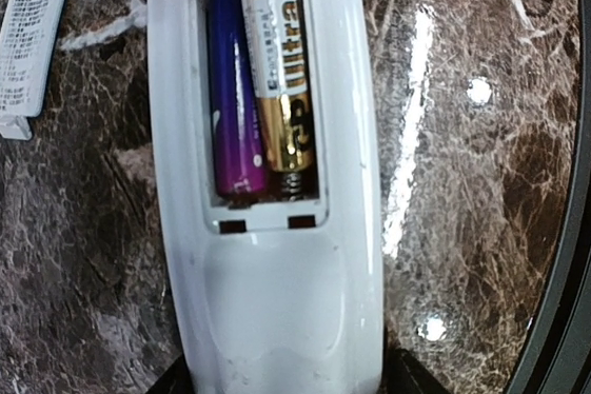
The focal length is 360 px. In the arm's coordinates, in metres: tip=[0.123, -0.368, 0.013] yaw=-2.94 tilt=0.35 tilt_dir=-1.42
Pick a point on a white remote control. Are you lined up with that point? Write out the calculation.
White remote control: pixel (275, 327)
Where the gripper would land: (294, 371)
Gap right in the picture: about -0.004 m
Gap up in the picture: about 0.024 m
Picture right, in the arm's axes = (cos(yaw), sin(yaw)) = (cos(-2.94), sin(-2.94)) = (-0.980, -0.200)
Picture up, in the arm's axes = (-sin(yaw), cos(yaw)) = (0.200, -0.980)
Move = gap right * picture right + gap up * picture up = -0.004 * (-0.980, -0.200) + 0.024 * (0.200, -0.980) = (0.009, -0.023) m
Goal = tip + move = (0.123, -0.368) + (0.009, -0.023) = (0.132, -0.391) m
Length of the move = sqrt(0.009^2 + (-0.023)^2) = 0.025 m
Lined up (within 0.02 m)? 0.025 >= 0.02, so no
